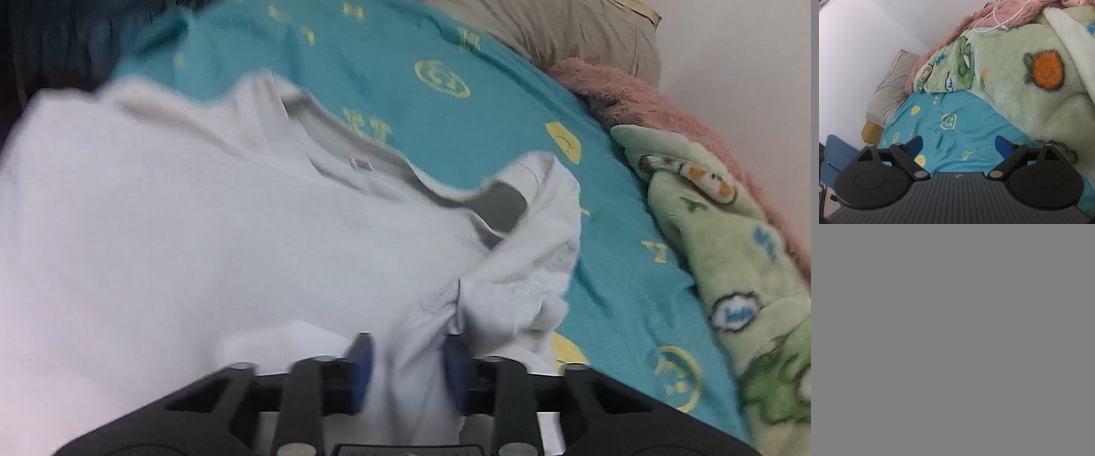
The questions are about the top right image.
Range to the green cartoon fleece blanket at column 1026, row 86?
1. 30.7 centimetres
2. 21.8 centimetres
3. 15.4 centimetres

3. 15.4 centimetres

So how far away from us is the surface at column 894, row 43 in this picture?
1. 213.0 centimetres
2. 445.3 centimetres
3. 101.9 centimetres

3. 101.9 centimetres

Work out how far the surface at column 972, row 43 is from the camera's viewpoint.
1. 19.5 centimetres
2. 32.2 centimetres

2. 32.2 centimetres

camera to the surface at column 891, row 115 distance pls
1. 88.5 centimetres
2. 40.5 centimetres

1. 88.5 centimetres

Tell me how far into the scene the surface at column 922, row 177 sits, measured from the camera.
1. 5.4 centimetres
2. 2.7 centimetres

1. 5.4 centimetres

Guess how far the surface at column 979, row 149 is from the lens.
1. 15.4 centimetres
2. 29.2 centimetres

2. 29.2 centimetres

